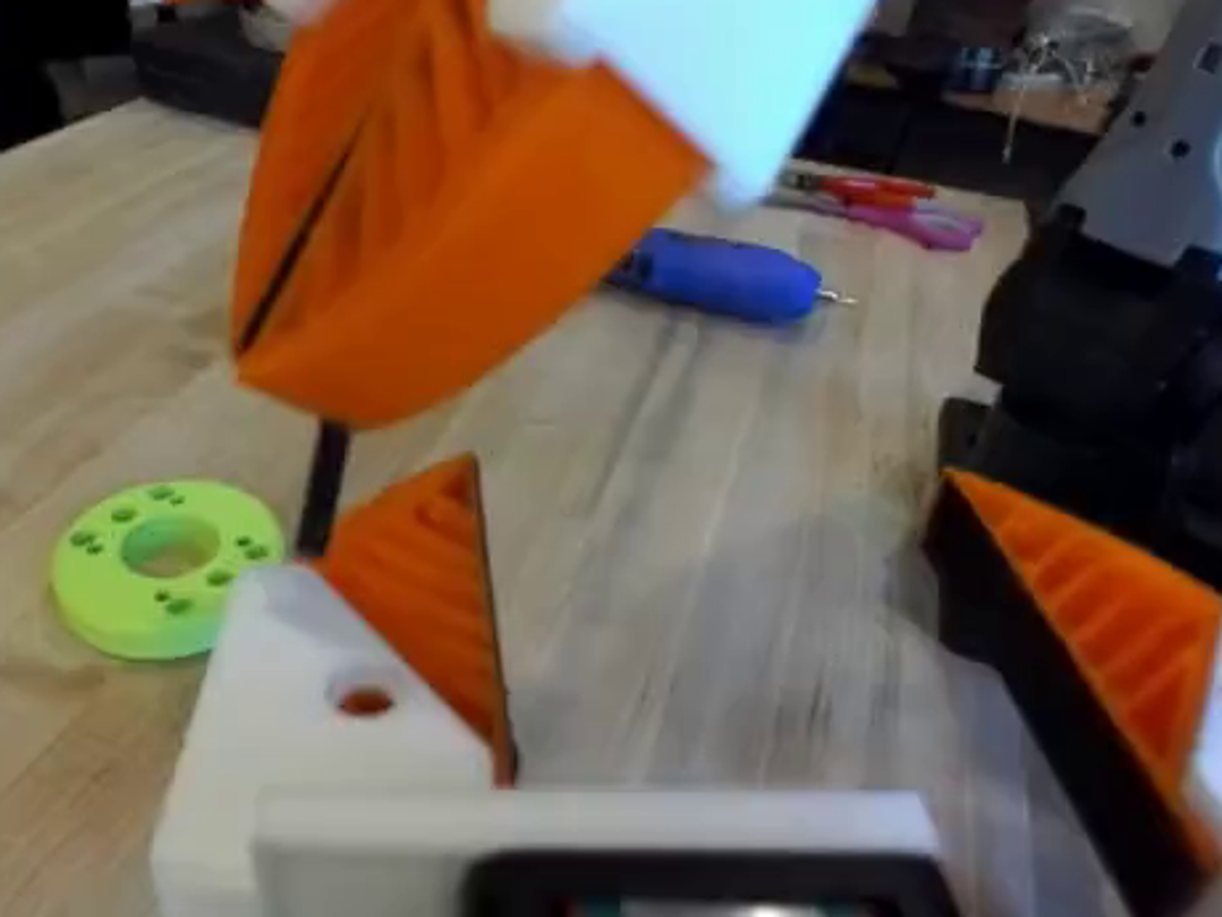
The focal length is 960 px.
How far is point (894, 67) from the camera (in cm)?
176.7
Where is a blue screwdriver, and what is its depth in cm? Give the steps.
Position in the image: (722, 276)
Opposite edges: (716, 313), (733, 243)
Span in the image = √((733 − 716)² + (313 − 243)²) = 72 px
Real span ≈ 4.3 cm
Distance = focal length × real span / span in the image = 960 × 4.3 / 72 = 57.3 cm
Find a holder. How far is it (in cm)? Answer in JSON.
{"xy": [107, 594], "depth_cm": 35.8}
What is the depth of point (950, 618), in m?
0.40
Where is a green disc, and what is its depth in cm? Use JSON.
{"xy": [165, 560], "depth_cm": 39.7}
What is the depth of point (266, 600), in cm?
12.8
